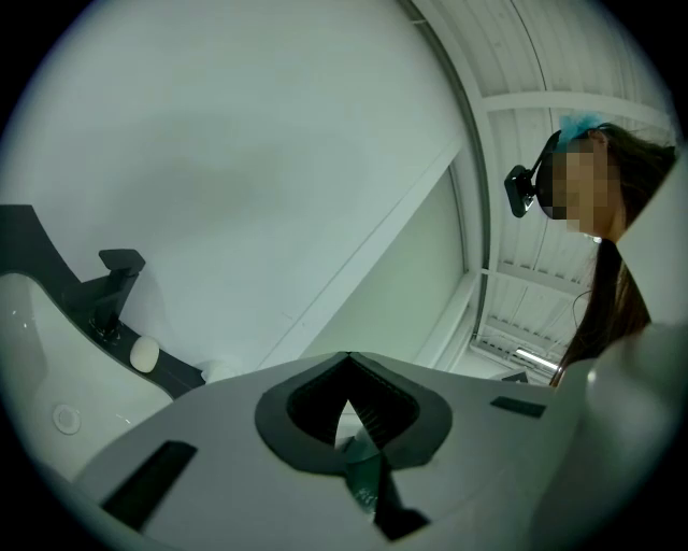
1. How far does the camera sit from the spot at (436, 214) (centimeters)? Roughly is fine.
107 centimeters
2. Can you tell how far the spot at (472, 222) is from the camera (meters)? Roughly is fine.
1.32 meters
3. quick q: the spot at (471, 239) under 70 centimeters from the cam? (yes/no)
no
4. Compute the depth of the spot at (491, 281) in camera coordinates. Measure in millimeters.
1825 millimeters
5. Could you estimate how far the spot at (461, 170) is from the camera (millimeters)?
1009 millimeters
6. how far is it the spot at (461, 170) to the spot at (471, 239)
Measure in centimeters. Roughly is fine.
78 centimeters
